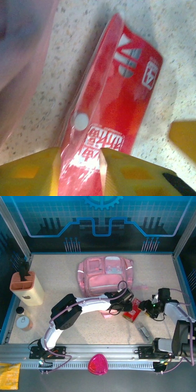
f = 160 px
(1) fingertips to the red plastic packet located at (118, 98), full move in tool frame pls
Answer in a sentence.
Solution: Your fingertips get to the red plastic packet located at (118, 98) if you move the hand 3.2 centimetres to the right, 1.3 centimetres up and 4.9 centimetres forward.
